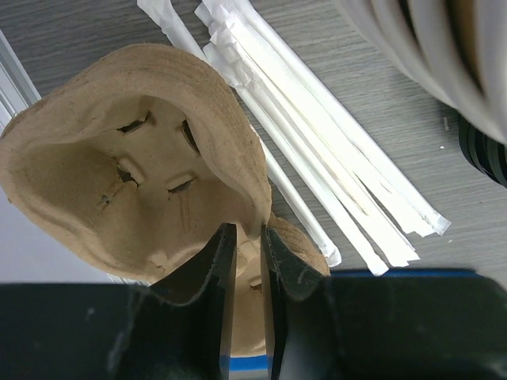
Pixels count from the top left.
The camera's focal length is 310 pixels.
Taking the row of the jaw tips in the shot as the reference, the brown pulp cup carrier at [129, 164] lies above it.
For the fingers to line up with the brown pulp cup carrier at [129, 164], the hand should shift 65mm left.
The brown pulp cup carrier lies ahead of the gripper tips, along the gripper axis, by 40mm.
